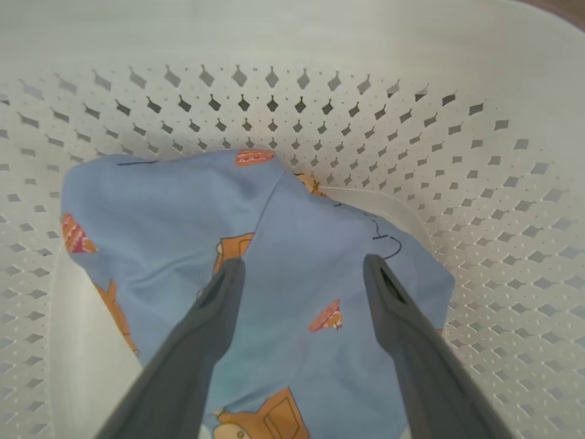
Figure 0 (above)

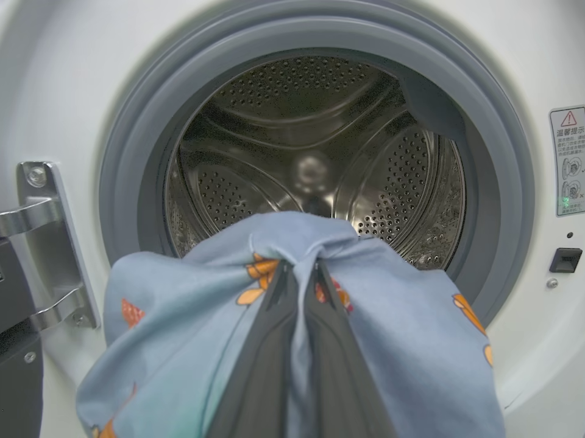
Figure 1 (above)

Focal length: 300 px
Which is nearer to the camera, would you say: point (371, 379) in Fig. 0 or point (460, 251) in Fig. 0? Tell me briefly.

Point (371, 379) in Fig. 0, by the look of it.

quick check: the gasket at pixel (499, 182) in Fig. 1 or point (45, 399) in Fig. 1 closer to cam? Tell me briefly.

The gasket at pixel (499, 182) in Fig. 1 is closer.

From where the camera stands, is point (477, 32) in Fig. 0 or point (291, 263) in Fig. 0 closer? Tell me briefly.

I'd say point (477, 32) in Fig. 0.

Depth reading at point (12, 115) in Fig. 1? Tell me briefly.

The depth is 0.189 metres.

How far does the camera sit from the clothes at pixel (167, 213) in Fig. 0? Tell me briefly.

Estimated at 0.123 metres.

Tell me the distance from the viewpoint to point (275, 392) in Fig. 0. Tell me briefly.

Roughly 0.123 metres.

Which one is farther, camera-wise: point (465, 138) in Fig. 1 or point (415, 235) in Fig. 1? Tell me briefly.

Point (415, 235) in Fig. 1 is the more distant one.

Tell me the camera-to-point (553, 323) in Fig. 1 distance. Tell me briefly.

Roughly 0.247 metres.

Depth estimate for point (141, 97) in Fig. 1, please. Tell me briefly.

Maybe 0.185 metres.

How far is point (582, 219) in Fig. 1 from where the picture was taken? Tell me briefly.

Depth: 0.214 metres.

